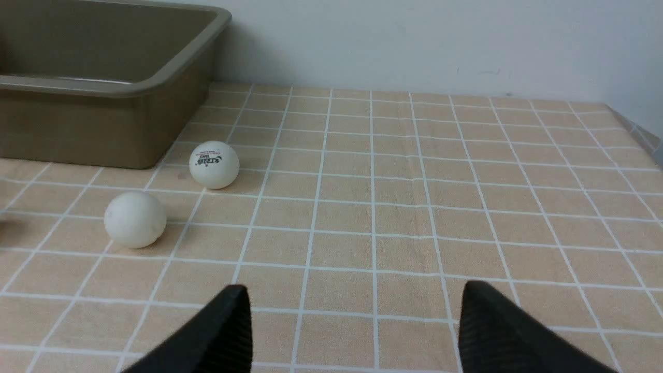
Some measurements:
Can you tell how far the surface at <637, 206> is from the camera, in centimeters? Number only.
41.4
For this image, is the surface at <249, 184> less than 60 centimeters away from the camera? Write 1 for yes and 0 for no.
1
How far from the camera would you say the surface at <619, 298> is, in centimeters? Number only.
32.6
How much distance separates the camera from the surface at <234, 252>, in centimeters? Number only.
34.5
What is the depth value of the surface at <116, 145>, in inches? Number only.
15.7
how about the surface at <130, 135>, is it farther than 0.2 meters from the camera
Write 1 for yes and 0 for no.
1
